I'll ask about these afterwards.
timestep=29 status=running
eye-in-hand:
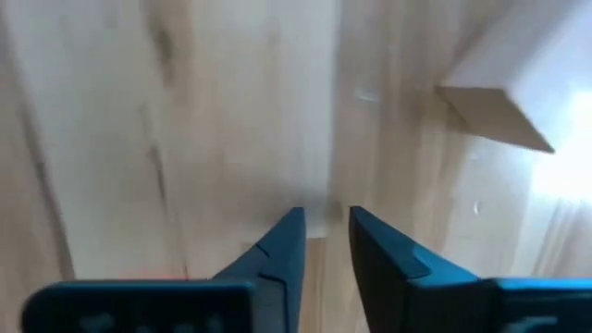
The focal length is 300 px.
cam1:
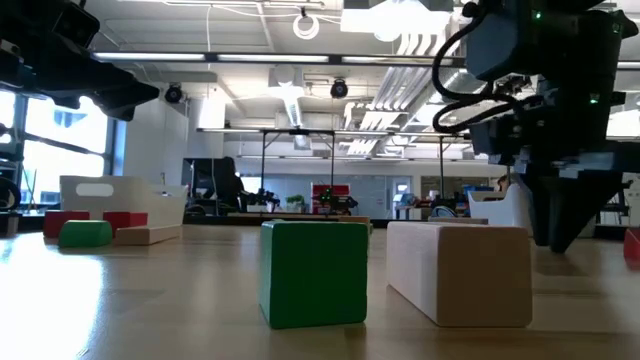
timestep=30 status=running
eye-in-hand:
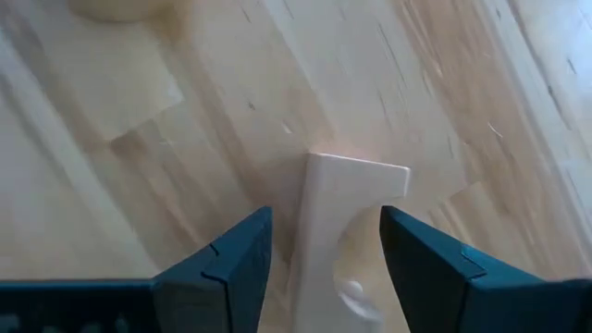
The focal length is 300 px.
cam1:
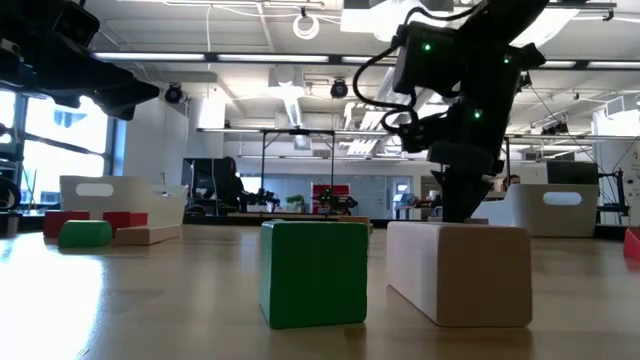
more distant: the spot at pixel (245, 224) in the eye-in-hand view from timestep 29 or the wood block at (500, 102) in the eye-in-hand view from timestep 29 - the spot at pixel (245, 224) in the eye-in-hand view from timestep 29
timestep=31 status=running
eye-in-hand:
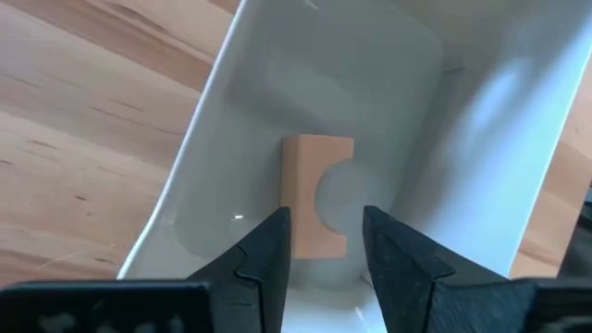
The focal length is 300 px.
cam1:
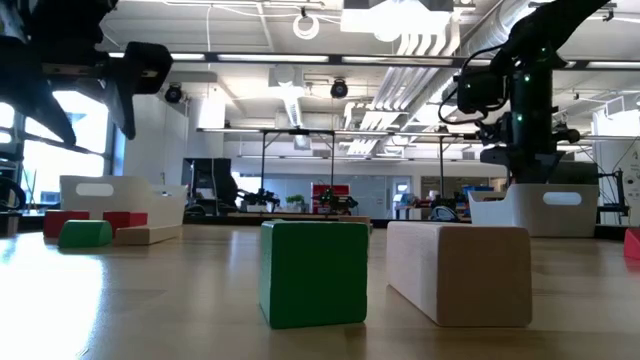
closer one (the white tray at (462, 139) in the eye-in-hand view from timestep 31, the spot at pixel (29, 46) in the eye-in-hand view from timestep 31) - the spot at pixel (29, 46) in the eye-in-hand view from timestep 31
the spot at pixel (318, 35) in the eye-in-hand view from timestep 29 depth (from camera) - 97 millimeters
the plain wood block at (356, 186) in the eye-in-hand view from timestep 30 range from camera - 119 millimeters
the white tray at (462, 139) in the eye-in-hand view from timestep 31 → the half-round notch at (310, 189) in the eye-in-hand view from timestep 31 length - 93 millimeters
